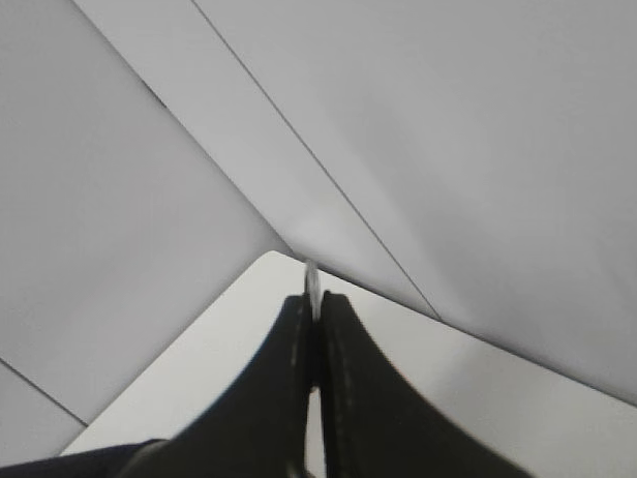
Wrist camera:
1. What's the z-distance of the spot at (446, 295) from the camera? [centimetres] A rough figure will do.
approximately 35 cm
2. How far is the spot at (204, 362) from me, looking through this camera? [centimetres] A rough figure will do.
approximately 63 cm
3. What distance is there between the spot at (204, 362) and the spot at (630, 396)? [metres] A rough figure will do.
approximately 0.48 m
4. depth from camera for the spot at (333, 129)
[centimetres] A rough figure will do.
approximately 29 cm
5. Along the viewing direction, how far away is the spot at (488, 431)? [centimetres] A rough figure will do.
approximately 29 cm
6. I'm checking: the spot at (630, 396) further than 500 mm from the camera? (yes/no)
no
